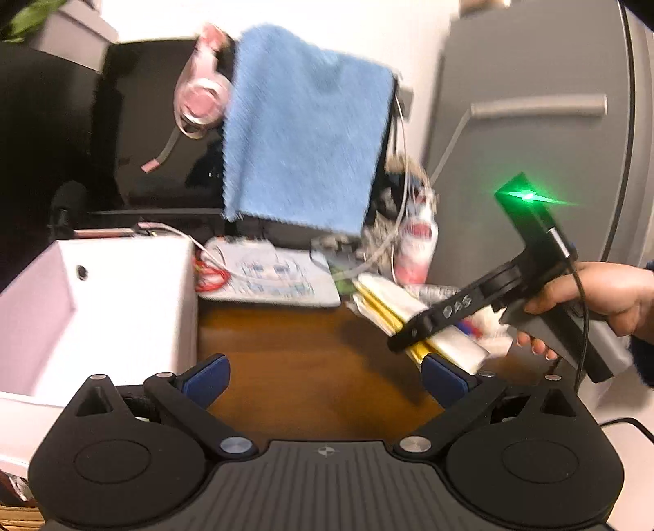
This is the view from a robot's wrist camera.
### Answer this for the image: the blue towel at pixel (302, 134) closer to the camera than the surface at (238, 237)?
yes

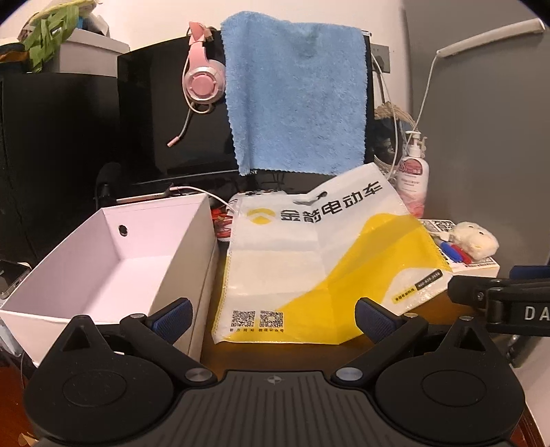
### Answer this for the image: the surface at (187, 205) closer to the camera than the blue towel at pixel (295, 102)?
yes

